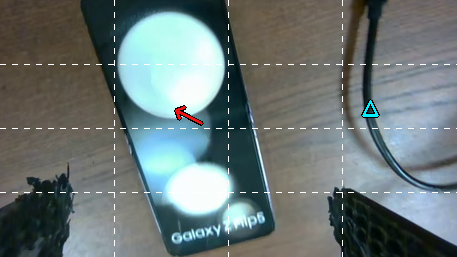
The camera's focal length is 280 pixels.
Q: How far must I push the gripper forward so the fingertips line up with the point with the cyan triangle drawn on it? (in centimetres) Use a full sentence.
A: Along the tool axis, the point with the cyan triangle drawn on it sits beyond the tool tip by 6.7 cm.
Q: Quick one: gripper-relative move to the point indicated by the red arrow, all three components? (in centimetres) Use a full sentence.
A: For the tool tip to get to the point indicated by the red arrow, move it 1.6 cm to the left, 0.0 cm up and 6.5 cm forward.
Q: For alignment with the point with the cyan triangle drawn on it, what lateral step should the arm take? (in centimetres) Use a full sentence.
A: With respect to the gripper tips, the lateral displacement of the point with the cyan triangle drawn on it is 9.2 cm to the right.
